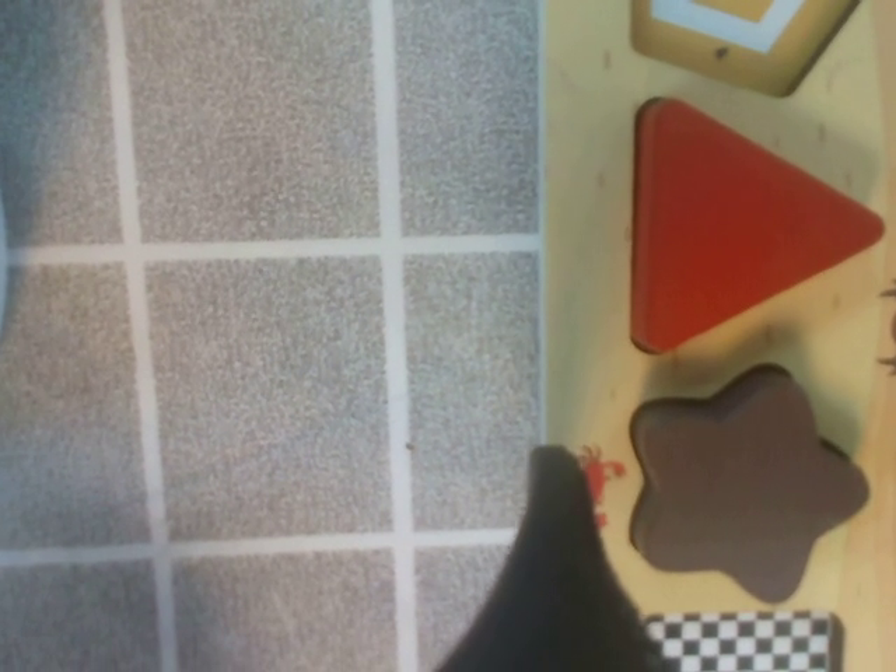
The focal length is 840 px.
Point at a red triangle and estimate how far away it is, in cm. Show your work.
Position in the image: (735, 224)
Opposite edges: (635, 225), (882, 231)
Size in the image = √((882 − 635)² + (231 − 225)²) = 247 px
Physical size ≈ 3.5 cm
Depth = focal length × physical size ÷ size in the image = 840 × 3.5 ÷ 247 = 11.9 cm
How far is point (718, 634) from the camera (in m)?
0.140
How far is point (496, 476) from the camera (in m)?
0.136
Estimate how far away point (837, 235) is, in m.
0.120
